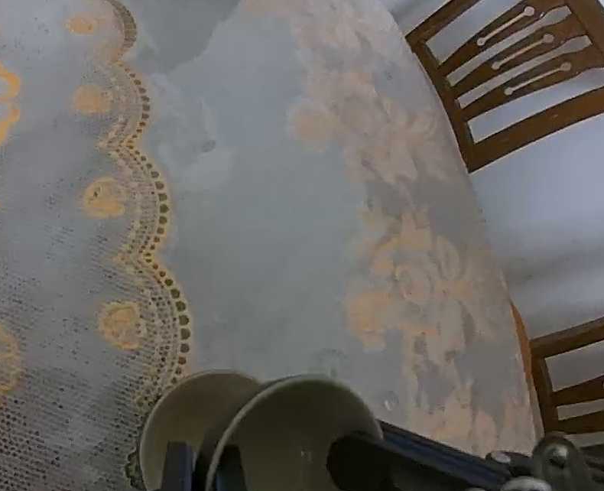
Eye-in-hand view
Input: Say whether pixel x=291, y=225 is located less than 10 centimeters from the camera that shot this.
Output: No.
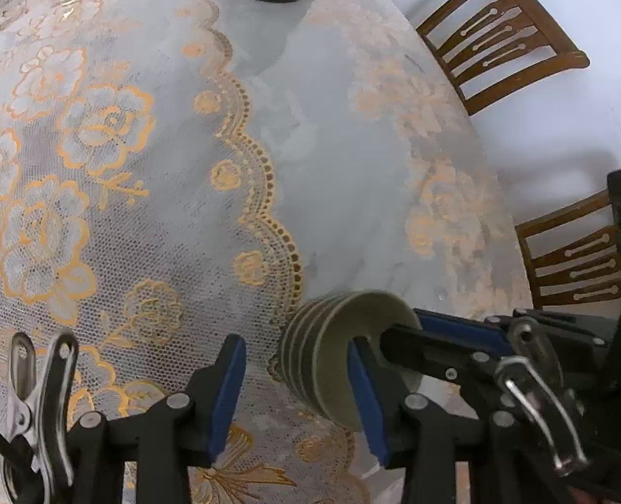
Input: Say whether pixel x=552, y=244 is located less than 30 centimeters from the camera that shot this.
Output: No.
